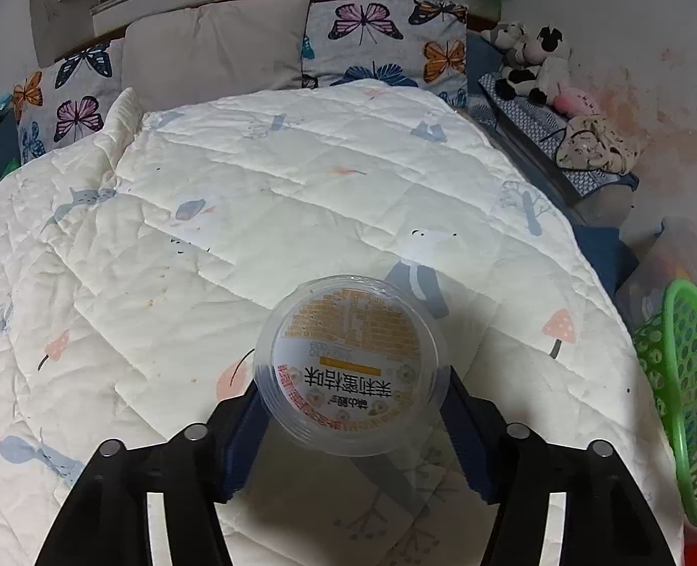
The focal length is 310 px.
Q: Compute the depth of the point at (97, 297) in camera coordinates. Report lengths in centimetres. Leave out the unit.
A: 14.5
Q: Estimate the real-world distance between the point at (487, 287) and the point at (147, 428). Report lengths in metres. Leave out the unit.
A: 0.195
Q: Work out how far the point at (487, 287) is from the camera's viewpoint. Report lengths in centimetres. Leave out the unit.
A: 17.1
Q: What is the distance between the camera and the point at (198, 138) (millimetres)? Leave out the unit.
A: 248
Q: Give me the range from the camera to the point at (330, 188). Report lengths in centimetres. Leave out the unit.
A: 21.1
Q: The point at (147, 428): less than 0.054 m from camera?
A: No
